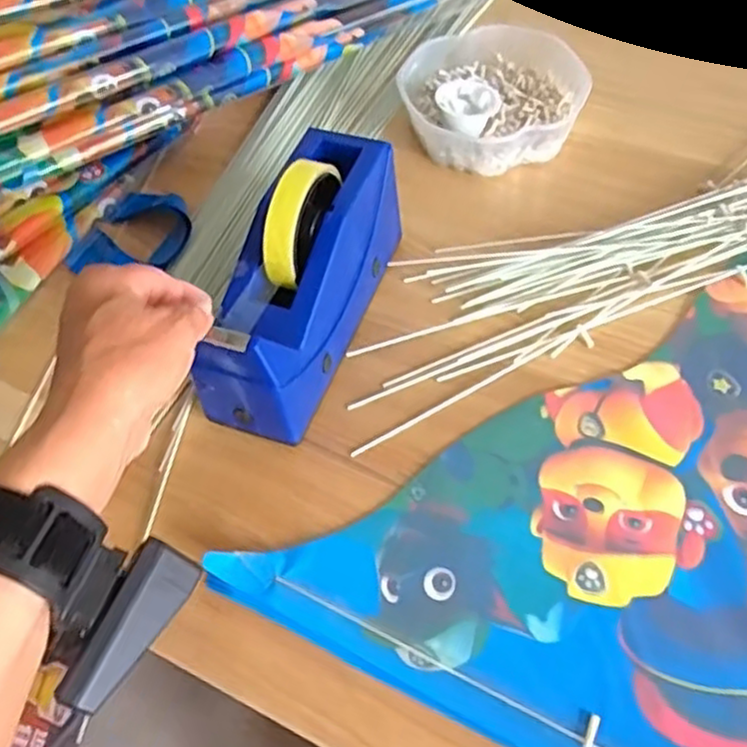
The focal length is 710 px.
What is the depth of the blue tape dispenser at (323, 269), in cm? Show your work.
Edge pixels: (372, 139), (232, 428)
True size: about 21.1 cm
Size in the image = sqrt((372 - 232)^2 + (428 - 139)^2) = 321 px
Distance from the camera = focal length * true size / size in the image = 710 * 21.1 / 321 = 46.7 cm
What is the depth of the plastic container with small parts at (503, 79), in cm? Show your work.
Edge pixels: (396, 84), (591, 84)
True size: about 17.1 cm
Size in the image = 591 - 396 = 195 px
Distance from the camera = focal length * true size / size in the image = 710 * 17.1 / 195 = 62.3 cm
